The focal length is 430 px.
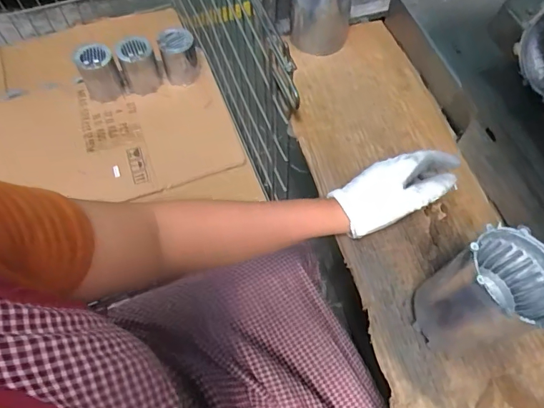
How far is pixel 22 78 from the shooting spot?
1.409 metres

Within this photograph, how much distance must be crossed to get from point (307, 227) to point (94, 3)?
177.4 cm

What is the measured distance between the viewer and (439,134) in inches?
23.47

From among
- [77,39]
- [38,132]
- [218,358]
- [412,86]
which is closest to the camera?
[218,358]

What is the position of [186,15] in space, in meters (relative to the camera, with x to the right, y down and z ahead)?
(-0.285, -0.633, 1.440)

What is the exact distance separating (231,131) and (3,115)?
22.68 inches

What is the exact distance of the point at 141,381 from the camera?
30.9 centimetres

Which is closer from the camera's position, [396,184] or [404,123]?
[396,184]

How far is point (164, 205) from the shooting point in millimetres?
436

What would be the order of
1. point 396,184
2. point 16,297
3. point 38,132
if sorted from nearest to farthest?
point 16,297, point 396,184, point 38,132

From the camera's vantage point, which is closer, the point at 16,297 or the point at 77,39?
the point at 16,297

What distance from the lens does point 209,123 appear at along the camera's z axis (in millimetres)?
1141

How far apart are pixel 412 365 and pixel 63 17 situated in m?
1.814

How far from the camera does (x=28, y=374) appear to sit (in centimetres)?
24.2

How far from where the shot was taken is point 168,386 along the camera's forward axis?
0.329 m

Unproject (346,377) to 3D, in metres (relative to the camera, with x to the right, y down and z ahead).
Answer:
(0.112, 0.262, 0.643)

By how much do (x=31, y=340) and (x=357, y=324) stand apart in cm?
100.7

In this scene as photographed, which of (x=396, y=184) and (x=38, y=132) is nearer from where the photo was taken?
(x=396, y=184)

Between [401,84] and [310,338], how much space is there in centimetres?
39.7

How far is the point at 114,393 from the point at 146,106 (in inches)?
36.54

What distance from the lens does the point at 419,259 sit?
1.652ft

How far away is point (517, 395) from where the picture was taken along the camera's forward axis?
0.431 meters

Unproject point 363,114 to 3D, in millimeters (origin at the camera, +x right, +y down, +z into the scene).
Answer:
(127, -123, 592)
